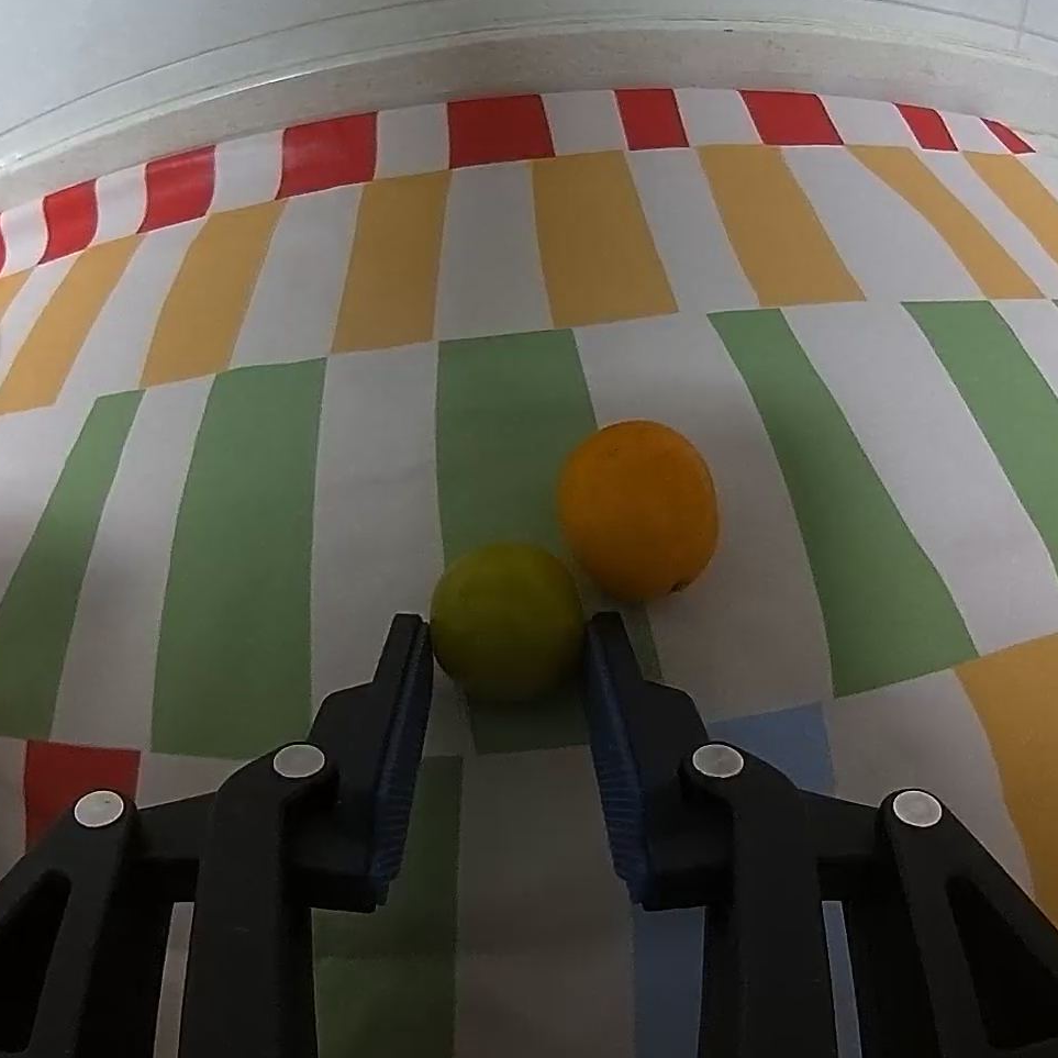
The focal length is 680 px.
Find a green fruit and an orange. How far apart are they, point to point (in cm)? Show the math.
Green fruit: at (504, 615), depth ≈ 11.0 cm
Orange: at (638, 516), depth ≈ 12.0 cm
Gap in the image plane ≈ 2.9 cm
Depth gap = 12.0 - 11.0 = 1.0 cm
Straight-line distance = √(gap in the image plane² + depth gap²) = √(2.9² + 1.0²) = 3.1 cm
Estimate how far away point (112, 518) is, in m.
0.161
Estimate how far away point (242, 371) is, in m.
0.192
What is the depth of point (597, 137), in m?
0.261
